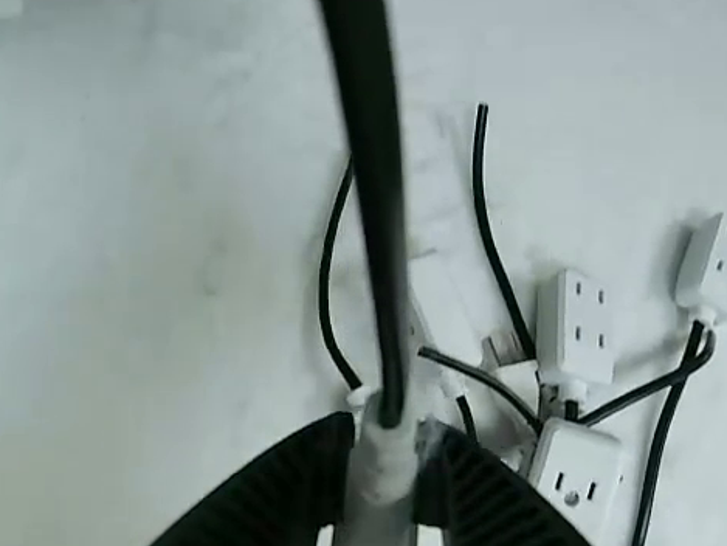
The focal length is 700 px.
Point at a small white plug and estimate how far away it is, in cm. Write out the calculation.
Position in the image: (575, 472)
Endpoints: (531, 470), (614, 495)
Size in pixels = sqrt((614 - 531)^2 + (495 - 470)^2) = 87 px
True size: about 3.1 cm
Distance from the camera = focal length * true size / size in pixels = 700 * 3.1 / 87 = 24.9 cm
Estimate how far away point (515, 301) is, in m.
0.311
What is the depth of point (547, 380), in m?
0.297
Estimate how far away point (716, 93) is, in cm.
39.1
